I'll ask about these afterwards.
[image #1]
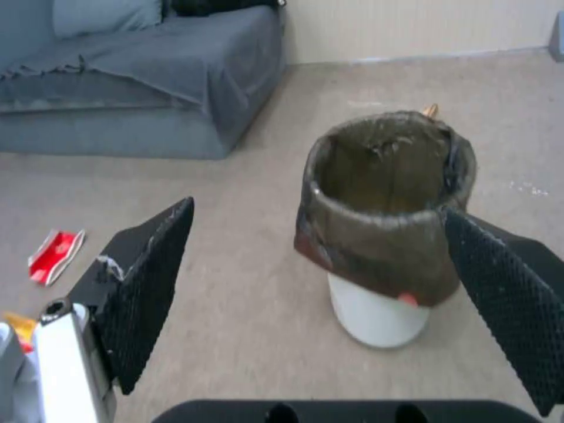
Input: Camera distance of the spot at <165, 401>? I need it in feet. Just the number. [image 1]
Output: 1.8
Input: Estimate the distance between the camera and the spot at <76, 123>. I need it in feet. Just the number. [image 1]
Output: 4.0
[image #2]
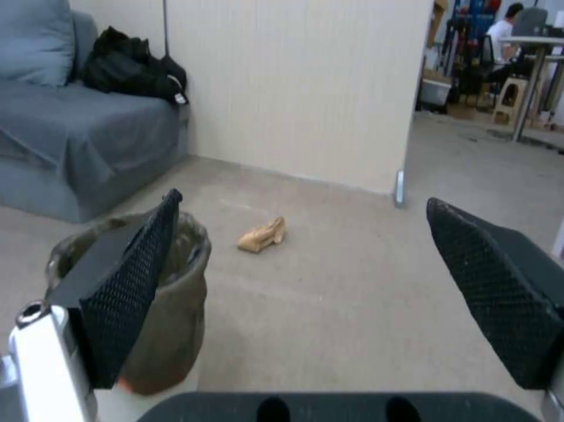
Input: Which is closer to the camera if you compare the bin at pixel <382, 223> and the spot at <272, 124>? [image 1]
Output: bin at pixel <382, 223>
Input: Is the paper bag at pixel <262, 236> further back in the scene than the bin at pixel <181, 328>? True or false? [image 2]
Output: True
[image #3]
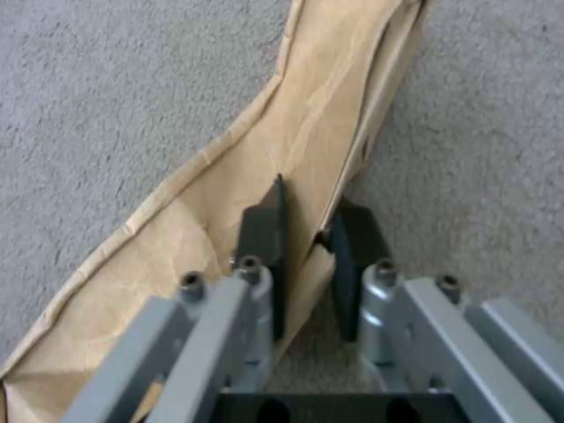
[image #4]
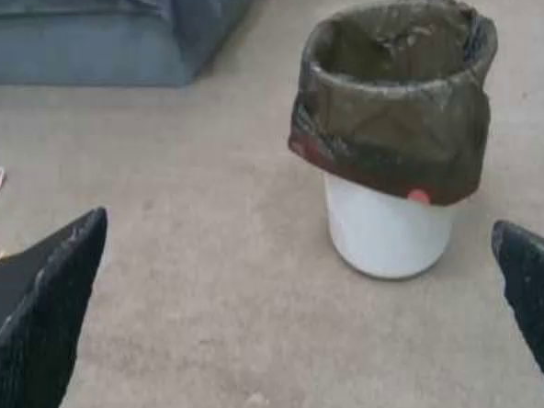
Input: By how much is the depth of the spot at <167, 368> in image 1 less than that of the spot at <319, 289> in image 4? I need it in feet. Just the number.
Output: 0.4
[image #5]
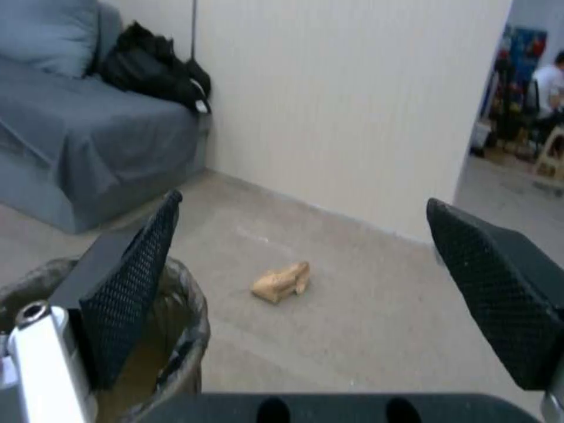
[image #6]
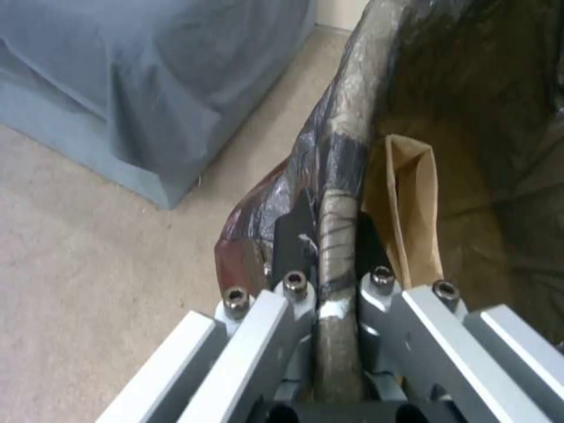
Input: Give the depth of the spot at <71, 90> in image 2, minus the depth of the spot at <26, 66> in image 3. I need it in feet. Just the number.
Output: 3.8
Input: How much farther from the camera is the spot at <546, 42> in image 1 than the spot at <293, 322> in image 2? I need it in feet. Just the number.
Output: 1.5
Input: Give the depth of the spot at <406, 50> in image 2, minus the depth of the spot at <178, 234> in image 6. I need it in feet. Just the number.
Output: 2.6
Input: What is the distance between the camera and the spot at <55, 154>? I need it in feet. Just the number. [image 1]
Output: 4.5
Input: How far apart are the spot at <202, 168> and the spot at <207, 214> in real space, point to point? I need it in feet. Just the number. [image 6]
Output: 0.3
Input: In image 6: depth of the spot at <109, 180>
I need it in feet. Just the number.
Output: 2.2
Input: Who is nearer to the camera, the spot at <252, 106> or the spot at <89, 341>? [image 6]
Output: spot at <89, 341>
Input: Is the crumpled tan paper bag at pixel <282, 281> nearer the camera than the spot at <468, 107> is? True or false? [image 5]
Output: True
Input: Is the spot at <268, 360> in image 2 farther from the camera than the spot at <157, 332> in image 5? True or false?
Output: True
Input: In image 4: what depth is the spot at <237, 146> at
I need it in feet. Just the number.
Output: 3.4
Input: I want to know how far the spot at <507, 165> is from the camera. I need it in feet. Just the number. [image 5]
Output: 12.0
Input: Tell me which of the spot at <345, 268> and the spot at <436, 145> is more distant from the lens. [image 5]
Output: spot at <436, 145>
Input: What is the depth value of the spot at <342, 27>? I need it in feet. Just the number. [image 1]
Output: 4.8
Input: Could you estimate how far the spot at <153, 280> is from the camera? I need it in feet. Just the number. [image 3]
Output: 0.4
